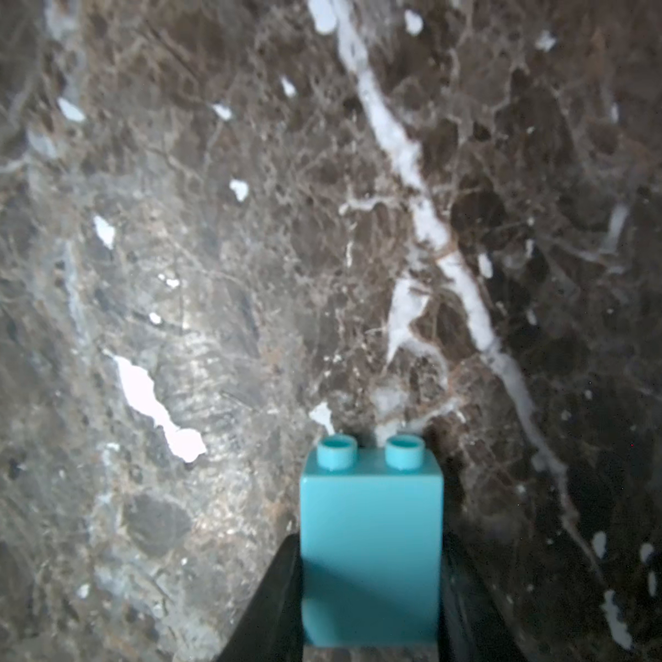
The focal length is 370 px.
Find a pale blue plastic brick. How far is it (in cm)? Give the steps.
Pixel: (371, 492)
Endpoints: (300, 541), (441, 541)
Apparent size = 441 − 300 = 141 px
Actual size ≈ 3.1 cm
Depth = focal length × actual size ÷ apparent size = 370 × 3.1 ÷ 141 = 8.1 cm
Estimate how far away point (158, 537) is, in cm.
9.8
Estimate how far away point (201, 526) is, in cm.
9.8
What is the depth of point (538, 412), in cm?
9.7
